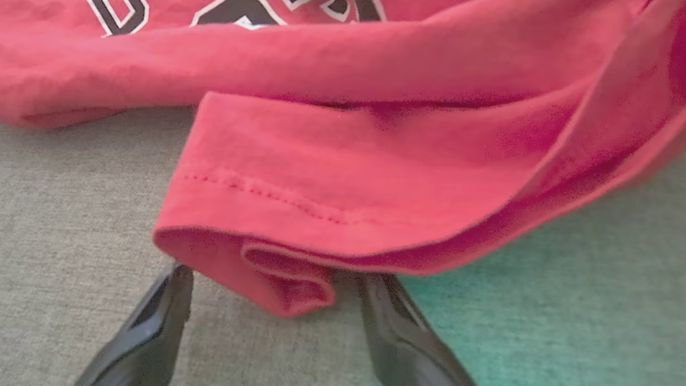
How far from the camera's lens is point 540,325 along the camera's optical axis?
0.097 meters

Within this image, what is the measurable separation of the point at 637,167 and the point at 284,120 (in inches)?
3.32

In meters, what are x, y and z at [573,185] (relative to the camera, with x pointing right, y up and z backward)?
(0.054, 0.001, -0.108)

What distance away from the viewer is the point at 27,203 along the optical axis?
128mm

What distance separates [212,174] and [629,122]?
10.3 centimetres

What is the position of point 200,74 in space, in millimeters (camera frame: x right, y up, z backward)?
(-44, 37, -126)

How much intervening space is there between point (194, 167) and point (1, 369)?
0.077 m

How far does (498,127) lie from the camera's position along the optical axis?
0.121 m

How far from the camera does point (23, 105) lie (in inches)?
5.24

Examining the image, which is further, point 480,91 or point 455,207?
point 480,91

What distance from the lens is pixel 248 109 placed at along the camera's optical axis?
11.5 centimetres

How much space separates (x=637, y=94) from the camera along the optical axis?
115mm

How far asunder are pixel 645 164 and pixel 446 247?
0.049 m

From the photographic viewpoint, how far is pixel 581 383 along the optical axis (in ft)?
0.291

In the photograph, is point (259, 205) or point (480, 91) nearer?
point (259, 205)

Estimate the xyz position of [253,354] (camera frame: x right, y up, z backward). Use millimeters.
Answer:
(-21, -38, -93)

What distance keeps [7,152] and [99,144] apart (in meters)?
0.042

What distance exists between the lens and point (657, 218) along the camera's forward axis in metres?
0.116

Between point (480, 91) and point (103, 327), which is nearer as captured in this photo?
point (103, 327)

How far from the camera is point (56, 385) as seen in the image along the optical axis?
0.088 meters

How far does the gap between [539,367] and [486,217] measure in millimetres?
33
